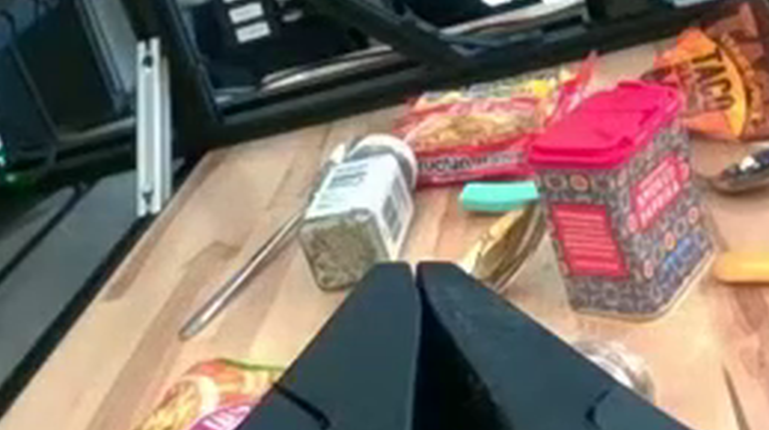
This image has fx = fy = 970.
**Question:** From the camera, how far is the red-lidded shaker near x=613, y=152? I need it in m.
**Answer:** 0.388 metres

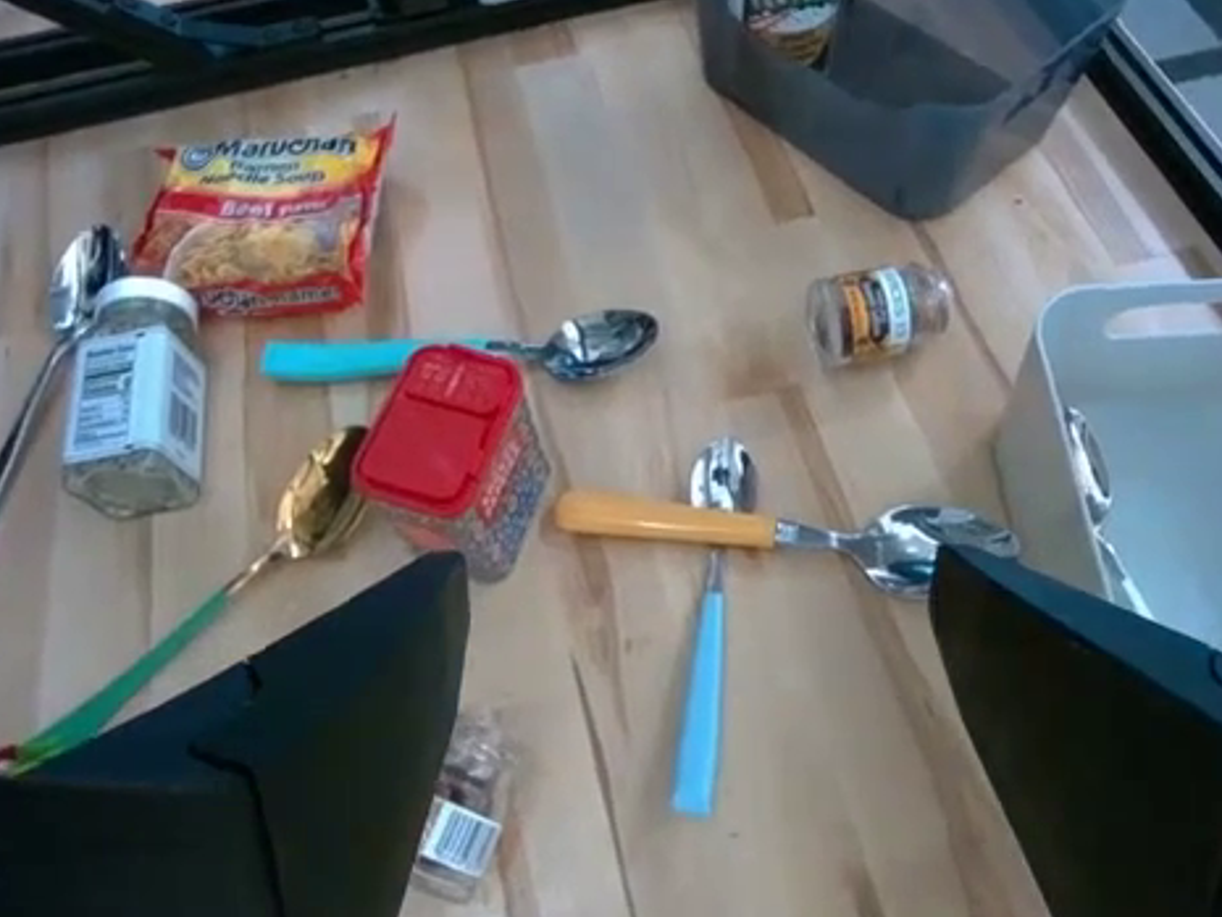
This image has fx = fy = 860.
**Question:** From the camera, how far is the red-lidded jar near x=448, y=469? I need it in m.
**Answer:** 0.305 metres

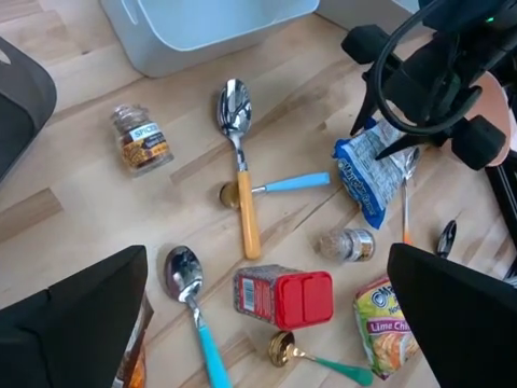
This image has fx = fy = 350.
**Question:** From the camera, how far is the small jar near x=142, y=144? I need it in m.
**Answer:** 0.291 metres

